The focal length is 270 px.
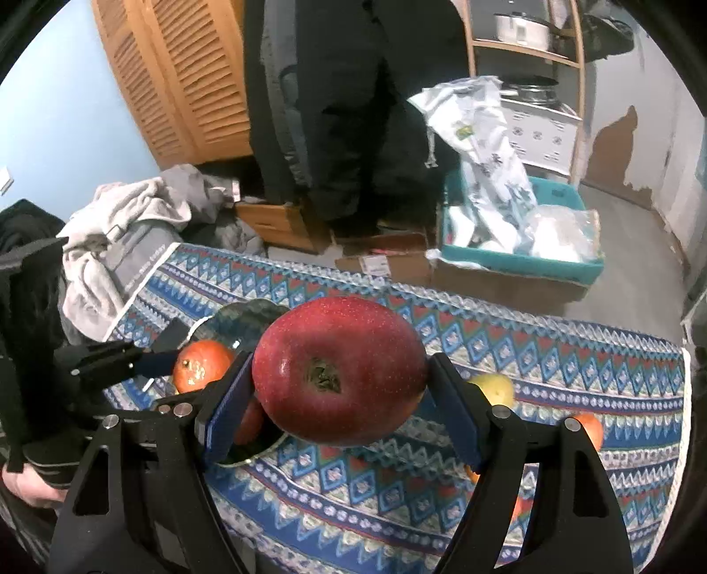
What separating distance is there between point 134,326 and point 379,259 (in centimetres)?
64.6

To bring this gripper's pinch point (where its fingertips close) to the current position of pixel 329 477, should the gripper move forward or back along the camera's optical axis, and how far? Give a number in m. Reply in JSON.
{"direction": "forward", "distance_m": 0.113}

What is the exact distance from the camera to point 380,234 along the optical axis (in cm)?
88.9

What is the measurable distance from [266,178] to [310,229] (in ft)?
0.953

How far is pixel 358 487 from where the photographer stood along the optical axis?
0.235 metres

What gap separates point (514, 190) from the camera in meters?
0.457

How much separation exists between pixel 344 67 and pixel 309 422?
0.536 meters

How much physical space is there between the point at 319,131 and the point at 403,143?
188 mm

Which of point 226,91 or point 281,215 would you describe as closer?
point 226,91

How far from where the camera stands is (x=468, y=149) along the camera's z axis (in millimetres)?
401

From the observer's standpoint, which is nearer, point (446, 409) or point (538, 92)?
point (446, 409)

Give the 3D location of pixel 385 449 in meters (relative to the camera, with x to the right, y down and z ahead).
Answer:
(0.049, 0.183, 0.261)

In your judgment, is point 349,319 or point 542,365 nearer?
point 349,319

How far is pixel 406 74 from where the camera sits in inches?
15.59

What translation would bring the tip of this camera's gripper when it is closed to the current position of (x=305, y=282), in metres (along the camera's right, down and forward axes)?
(-0.060, -0.041, 0.312)

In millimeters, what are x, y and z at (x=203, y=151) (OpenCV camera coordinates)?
(-499, -484, 805)

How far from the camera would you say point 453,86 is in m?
0.364

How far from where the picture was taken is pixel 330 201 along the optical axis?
591mm

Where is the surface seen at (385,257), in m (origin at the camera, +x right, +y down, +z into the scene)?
(0.118, -0.078, 0.740)

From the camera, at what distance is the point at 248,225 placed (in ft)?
3.410

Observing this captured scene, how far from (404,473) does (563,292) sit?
1.518 feet

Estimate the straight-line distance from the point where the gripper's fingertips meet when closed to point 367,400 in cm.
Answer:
4.1

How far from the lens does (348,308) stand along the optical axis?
104 millimetres

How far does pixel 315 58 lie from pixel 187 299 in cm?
54.2

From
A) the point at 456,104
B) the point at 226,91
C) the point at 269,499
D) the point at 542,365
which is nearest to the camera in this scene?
the point at 269,499

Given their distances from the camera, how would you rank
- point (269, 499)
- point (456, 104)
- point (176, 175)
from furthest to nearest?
point (176, 175) > point (456, 104) > point (269, 499)

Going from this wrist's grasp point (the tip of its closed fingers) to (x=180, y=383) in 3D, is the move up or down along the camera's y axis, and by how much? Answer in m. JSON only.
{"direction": "down", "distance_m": 0.025}
